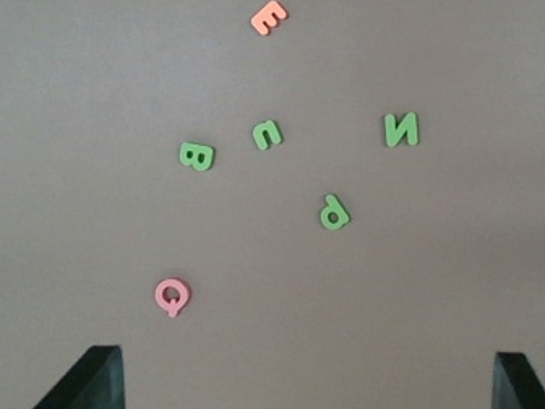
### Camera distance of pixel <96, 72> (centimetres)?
It's 63.9 cm away.

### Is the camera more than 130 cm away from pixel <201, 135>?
No

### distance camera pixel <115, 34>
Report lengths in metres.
Roughly 0.630 m from the viewpoint.

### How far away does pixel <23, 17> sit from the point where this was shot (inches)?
25.2 in from the camera.

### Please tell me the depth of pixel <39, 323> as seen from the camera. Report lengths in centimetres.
I'd estimate 68.9 cm.

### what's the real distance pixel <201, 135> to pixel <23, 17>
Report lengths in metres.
I'd say 0.213 m.

